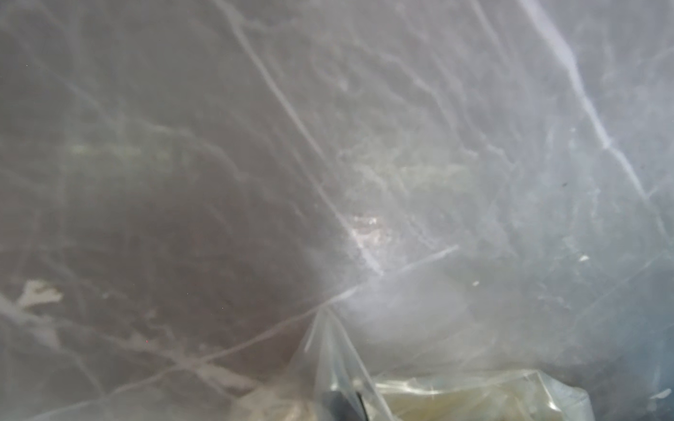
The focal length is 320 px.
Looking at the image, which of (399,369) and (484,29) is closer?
(484,29)

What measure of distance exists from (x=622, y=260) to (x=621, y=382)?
7.8cm

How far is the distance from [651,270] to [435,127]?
0.10m

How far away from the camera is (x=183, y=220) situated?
0.213ft

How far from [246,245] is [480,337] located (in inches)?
3.15

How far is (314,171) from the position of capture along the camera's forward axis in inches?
2.62

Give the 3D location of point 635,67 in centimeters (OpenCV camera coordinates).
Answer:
(6.8, -3.0, 7.3)

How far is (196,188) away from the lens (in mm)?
63

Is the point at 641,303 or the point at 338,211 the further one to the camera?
the point at 641,303

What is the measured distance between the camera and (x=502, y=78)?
0.219 ft

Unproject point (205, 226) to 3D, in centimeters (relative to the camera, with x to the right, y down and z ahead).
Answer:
(-2.7, 0.3, 6.6)

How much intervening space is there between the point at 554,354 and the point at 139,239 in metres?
0.14

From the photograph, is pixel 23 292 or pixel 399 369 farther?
pixel 399 369

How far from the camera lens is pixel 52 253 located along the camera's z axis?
0.06 metres

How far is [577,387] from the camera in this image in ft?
0.43

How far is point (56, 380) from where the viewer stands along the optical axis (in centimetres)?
7.4

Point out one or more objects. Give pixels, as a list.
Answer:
- clear plastic zip-top bag (469, 404)

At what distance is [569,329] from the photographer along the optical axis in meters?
0.11
